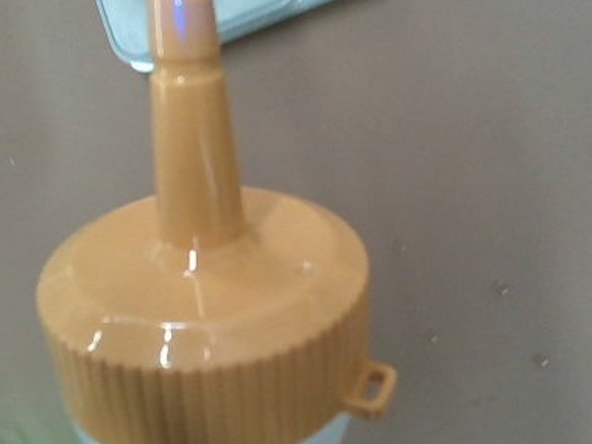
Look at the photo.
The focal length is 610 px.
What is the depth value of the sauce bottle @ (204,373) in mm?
76
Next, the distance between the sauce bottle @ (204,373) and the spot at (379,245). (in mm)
344
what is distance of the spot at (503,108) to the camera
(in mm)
359
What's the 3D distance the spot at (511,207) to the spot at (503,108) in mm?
61
